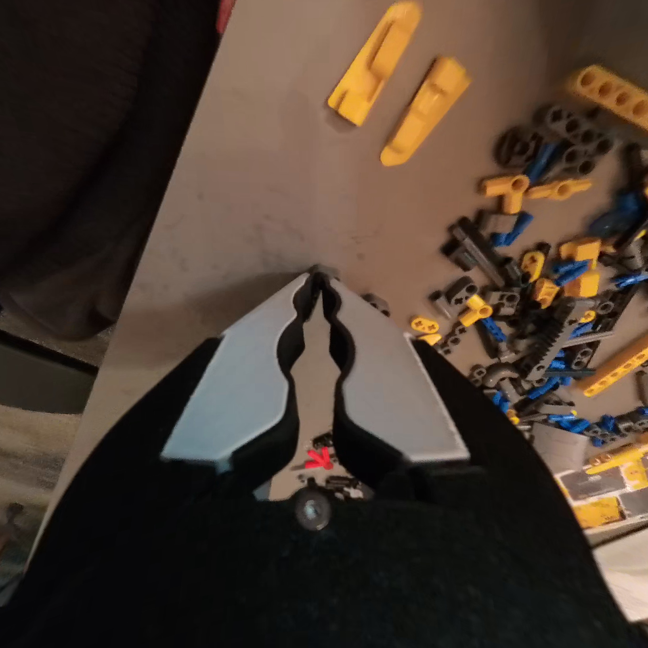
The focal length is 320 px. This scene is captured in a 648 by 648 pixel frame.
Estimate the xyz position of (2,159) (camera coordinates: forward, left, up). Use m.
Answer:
(0.141, 0.147, 0.075)

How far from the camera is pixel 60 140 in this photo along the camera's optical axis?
15.0 cm

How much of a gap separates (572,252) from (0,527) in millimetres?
3007

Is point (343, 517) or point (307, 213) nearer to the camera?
point (343, 517)

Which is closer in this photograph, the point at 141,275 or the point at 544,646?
the point at 544,646

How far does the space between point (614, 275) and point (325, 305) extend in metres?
0.149

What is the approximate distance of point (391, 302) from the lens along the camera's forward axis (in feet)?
0.574

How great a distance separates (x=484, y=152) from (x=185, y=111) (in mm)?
139

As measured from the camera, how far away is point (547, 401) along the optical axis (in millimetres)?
213

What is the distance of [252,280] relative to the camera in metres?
0.167

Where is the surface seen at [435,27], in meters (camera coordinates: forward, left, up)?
(0.108, -0.039, 0.105)

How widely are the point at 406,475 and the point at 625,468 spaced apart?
0.321m

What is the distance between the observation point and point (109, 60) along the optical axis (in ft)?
0.442

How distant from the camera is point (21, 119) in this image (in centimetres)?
13.6

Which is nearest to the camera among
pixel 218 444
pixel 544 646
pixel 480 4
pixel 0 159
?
pixel 544 646

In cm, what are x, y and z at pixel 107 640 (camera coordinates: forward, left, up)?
(4.1, 2.7, -3.9)

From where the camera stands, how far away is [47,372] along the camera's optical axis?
32.0 cm

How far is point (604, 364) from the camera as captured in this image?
194 mm

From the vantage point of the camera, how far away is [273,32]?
0.108 metres

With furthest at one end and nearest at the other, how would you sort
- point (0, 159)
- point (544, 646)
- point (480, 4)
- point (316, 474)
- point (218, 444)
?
point (316, 474), point (0, 159), point (480, 4), point (218, 444), point (544, 646)

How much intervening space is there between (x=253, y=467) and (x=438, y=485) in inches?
1.45

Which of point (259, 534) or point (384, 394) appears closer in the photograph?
point (259, 534)
